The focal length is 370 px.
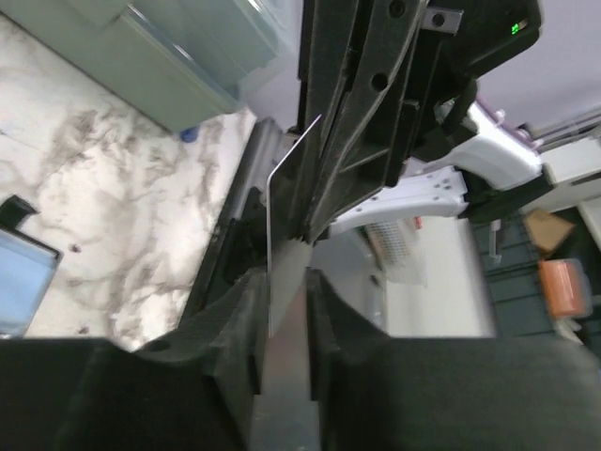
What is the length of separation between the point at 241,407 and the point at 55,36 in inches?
17.74

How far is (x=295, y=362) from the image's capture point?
60.1cm

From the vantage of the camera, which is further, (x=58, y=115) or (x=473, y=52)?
(x=58, y=115)

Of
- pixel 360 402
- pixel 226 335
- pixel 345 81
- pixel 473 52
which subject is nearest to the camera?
pixel 360 402

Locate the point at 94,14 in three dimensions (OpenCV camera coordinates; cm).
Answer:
(-20.0, -20.6, 34.8)

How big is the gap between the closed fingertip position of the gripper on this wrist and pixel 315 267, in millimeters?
614

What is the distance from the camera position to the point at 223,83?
0.451 m

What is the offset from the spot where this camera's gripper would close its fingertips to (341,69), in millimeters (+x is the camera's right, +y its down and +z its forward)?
(24, -94, 22)

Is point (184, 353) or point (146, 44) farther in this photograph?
point (146, 44)

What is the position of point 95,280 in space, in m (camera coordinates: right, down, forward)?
(-0.208, 0.050, 0.364)

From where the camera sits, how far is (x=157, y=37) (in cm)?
37.4

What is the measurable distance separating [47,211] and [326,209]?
0.306 metres

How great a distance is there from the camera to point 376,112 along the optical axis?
195mm

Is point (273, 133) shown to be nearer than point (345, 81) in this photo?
No

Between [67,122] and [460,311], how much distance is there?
243.0 cm

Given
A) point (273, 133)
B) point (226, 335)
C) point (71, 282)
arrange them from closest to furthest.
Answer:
point (226, 335) → point (71, 282) → point (273, 133)

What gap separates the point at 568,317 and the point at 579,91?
1.942m

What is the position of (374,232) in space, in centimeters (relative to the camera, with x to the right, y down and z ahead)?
(20.0, 0.7, 104.5)

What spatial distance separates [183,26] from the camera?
1.254ft

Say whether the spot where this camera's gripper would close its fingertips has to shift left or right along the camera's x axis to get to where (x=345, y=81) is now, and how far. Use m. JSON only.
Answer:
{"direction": "right", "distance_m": 0.026}

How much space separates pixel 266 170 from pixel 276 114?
0.154 meters

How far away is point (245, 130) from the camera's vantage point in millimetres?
696

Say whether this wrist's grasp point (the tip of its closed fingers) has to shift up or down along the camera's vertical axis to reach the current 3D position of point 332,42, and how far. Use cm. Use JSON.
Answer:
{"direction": "up", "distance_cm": 10.7}

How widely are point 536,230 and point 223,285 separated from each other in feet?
9.422

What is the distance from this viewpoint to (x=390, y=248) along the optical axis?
1.062m

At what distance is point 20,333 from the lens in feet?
0.954

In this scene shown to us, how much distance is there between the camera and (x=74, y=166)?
38.2 cm
